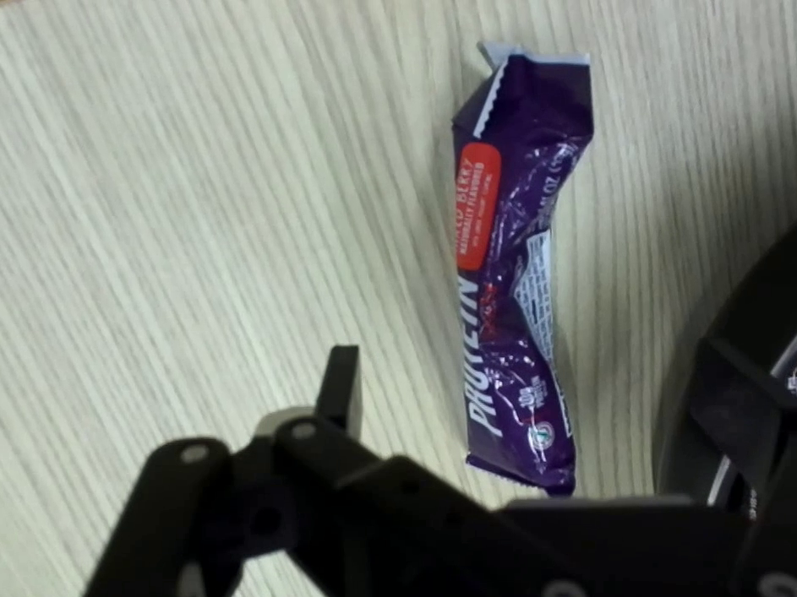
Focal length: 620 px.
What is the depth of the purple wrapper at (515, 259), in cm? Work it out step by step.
Real size ≈ 13.5 cm
Opposite edges: (504, 477), (526, 52)
Size in pixels = √((526 - 504)² + (477 - 52)²) = 426 px
Depth = focal length × real size / size in pixels = 620 × 13.5 / 426 = 19.6 cm
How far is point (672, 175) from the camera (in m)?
0.20
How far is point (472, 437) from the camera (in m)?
0.22
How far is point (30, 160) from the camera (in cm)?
19.0
